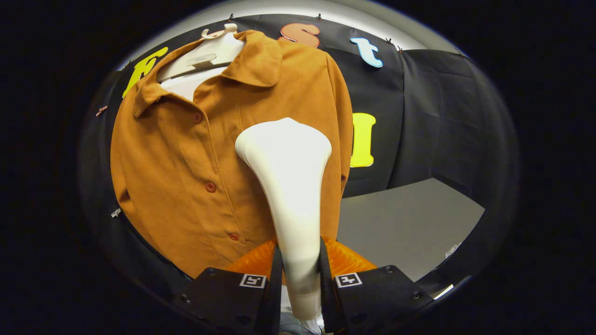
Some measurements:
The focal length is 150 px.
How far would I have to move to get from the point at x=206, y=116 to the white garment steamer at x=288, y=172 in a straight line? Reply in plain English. The point at x=206, y=116 and the white garment steamer at x=288, y=172 are 119 mm apart.
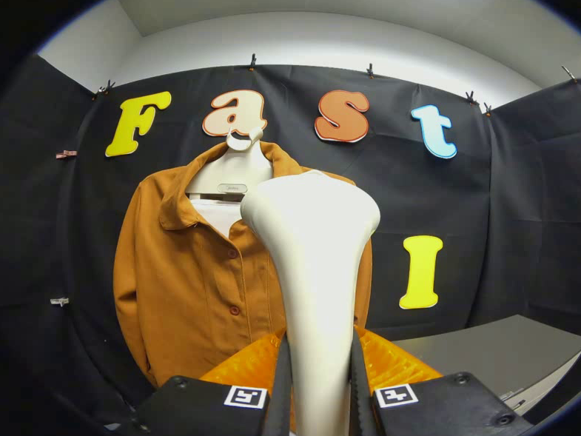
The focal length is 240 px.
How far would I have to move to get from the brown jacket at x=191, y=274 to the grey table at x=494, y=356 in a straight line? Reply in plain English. The brown jacket at x=191, y=274 and the grey table at x=494, y=356 are 574 mm apart.
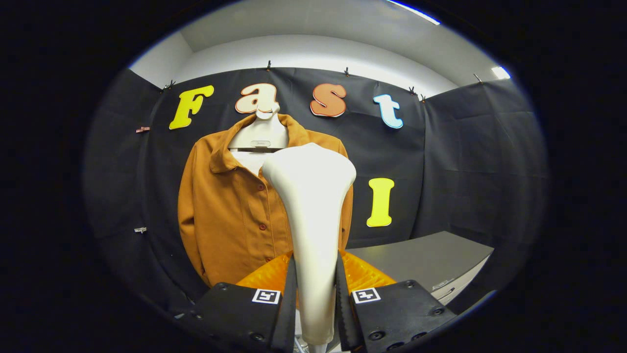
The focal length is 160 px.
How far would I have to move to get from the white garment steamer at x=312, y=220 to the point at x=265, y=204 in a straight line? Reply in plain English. The white garment steamer at x=312, y=220 and the point at x=265, y=204 are 231 mm apart.
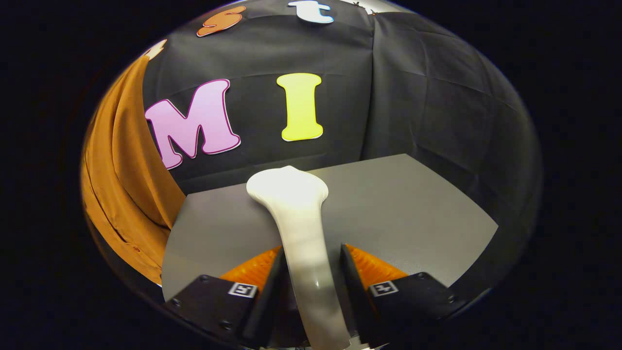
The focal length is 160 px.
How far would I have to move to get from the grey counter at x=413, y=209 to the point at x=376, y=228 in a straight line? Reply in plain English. The grey counter at x=413, y=209 and the point at x=376, y=228 are 67 mm apart.
